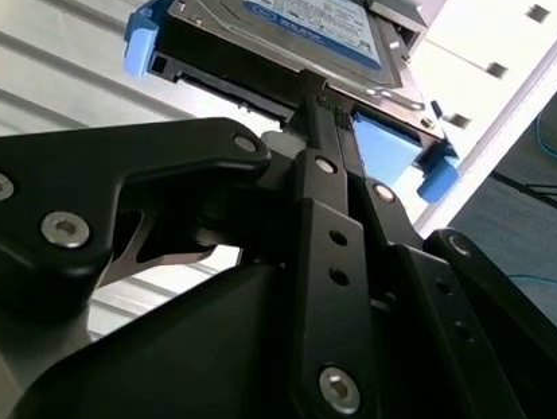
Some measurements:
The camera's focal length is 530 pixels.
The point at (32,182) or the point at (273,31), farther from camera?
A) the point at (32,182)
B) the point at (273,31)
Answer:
B) the point at (273,31)
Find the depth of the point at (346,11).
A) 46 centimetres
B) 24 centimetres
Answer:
B) 24 centimetres
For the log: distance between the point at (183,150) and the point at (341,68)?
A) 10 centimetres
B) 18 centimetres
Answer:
A) 10 centimetres
